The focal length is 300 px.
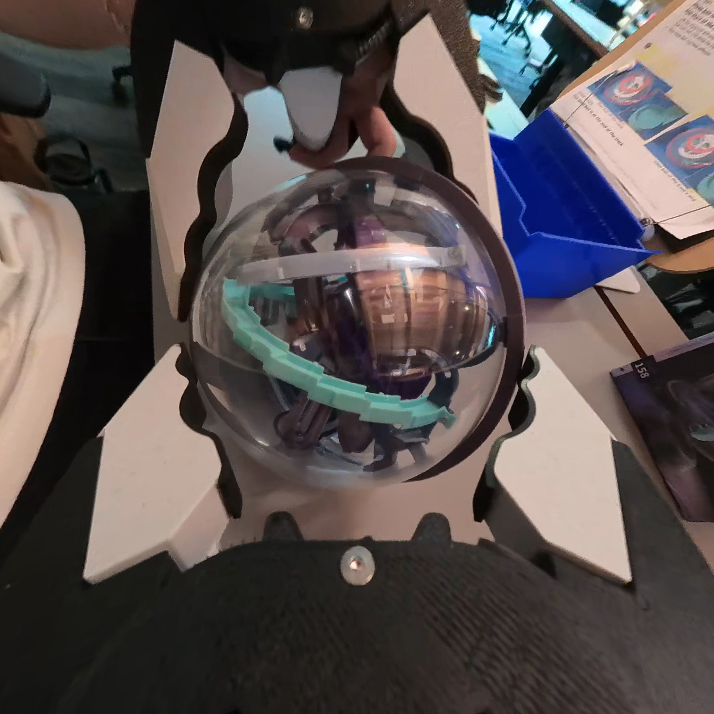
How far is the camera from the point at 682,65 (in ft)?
1.201

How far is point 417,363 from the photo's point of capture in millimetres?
110

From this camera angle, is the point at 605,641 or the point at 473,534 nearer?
the point at 605,641

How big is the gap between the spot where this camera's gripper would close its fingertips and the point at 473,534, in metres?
0.188

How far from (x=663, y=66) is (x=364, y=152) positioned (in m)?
0.390

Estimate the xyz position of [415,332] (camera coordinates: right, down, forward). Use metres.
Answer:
(0.021, -0.009, 0.109)

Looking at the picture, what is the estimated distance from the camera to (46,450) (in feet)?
0.708

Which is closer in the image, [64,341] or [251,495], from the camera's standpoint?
[251,495]

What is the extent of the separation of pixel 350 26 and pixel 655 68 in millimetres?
534

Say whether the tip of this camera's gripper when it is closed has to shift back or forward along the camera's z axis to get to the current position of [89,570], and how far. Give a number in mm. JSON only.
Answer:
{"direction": "back", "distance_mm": 100}

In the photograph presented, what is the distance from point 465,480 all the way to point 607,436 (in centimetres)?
18.6

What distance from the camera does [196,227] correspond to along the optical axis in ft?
0.418

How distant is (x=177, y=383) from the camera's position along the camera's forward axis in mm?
96

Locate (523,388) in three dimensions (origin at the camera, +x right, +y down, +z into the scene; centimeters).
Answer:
(5.3, 1.0, 9.6)

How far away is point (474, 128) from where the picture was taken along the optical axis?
0.124 meters

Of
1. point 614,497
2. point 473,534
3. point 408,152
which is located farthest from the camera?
point 473,534

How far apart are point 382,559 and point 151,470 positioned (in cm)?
5.5

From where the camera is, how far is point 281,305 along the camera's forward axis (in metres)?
0.109

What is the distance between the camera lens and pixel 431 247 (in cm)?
11.2

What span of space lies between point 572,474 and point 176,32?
0.186 m

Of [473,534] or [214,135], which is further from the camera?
[473,534]

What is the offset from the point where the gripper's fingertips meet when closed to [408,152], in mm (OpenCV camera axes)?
(27, -93, 5)

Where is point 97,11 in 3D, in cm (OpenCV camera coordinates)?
(-16.0, -21.3, 18.4)

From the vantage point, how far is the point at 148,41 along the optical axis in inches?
4.21

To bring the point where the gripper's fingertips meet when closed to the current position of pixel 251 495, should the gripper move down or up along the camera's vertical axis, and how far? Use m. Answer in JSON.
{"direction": "down", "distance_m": 0.101}

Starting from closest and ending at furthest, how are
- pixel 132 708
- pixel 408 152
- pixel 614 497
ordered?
pixel 132 708 → pixel 614 497 → pixel 408 152

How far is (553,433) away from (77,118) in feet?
5.883
